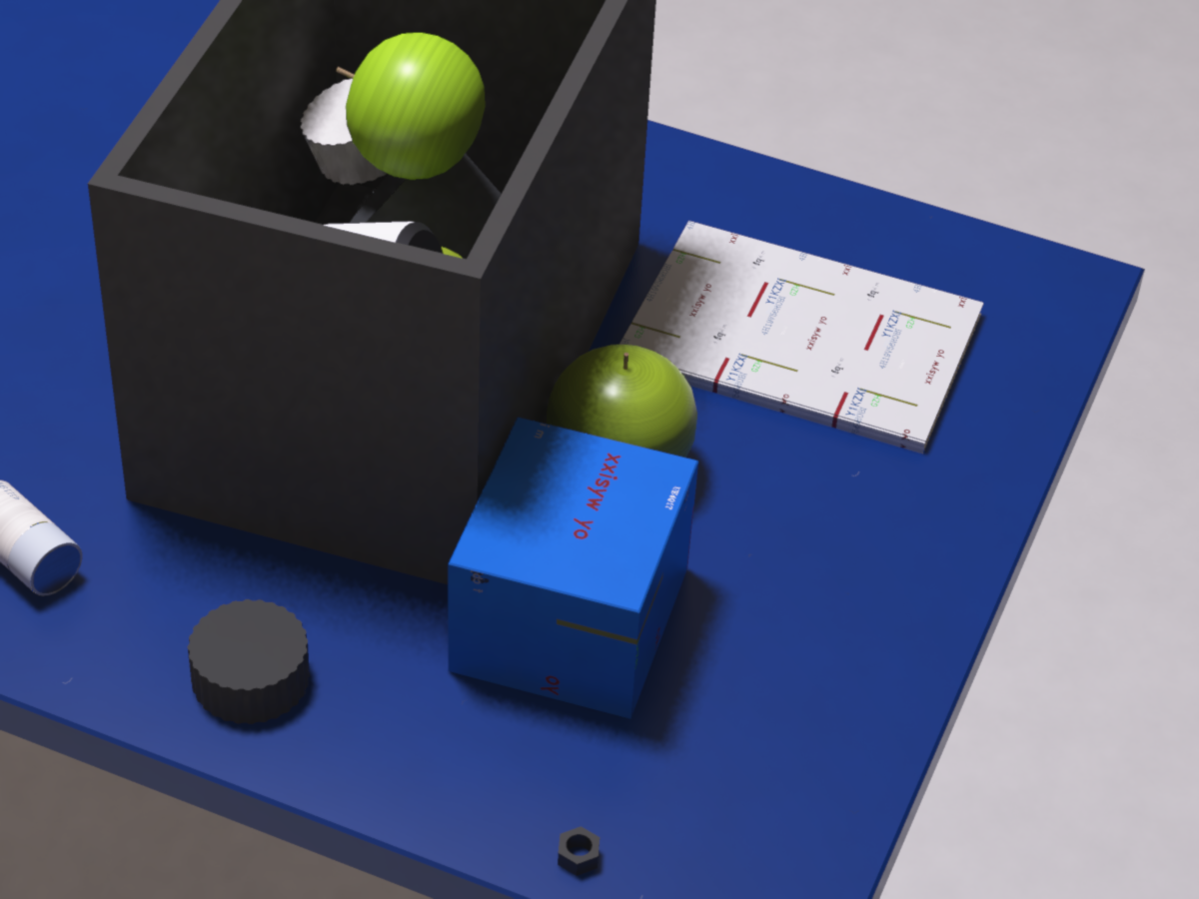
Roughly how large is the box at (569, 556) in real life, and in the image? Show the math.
True size ≈ 13.5 cm
Opposite edges: (534, 693), (601, 437)
Apparent size = √((601 - 534)² + (693 - 437)²) = 265 px
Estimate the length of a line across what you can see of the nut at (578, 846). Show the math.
True size ≈ 2.4 cm
Opposite edges: (576, 875), (580, 826)
Apparent size = √((580 - 576)² + (875 - 826)²) = 49 px
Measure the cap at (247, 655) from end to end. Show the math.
True size ≈ 6.4 cm
Opposite edges: (242, 601), (255, 721)
Apparent size = √((255 - 242)² + (721 - 601)²) = 121 px
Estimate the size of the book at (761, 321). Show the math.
True size ≈ 18.5 cm
Opposite edges: (650, 289), (953, 378)
Apparent size = √((953 - 650)² + (378 - 289)²) = 316 px
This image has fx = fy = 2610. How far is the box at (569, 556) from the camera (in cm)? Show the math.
Distance from the camera = focal length · true size / apparent size = 2610 · 13.5 / 265 = 133.0 cm
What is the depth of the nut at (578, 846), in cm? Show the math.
Distance from the camera = focal length · true size / apparent size = 2610 · 2.4 / 49 = 127.8 cm
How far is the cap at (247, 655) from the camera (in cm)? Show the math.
Distance from the camera = focal length · true size / apparent size = 2610 · 6.4 / 121 = 138.0 cm
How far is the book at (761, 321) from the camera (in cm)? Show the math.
Distance from the camera = focal length · true size / apparent size = 2610 · 18.5 / 316 = 152.8 cm
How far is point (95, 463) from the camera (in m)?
1.43
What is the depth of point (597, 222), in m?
1.44
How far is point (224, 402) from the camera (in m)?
1.33
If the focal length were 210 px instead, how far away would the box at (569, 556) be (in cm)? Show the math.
Distance from the camera = focal length · true size / apparent size = 210 · 13.5 / 265 = 10.7 cm
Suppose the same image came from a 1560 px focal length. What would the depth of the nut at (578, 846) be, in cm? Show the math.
Distance from the camera = focal length · true size / apparent size = 1560 · 2.4 / 49 = 76.4 cm
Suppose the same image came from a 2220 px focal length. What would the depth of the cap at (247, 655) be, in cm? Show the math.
Distance from the camera = focal length · true size / apparent size = 2220 · 6.4 / 121 = 117.4 cm
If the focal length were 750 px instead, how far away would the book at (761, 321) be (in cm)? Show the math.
Distance from the camera = focal length · true size / apparent size = 750 · 18.5 / 316 = 43.9 cm
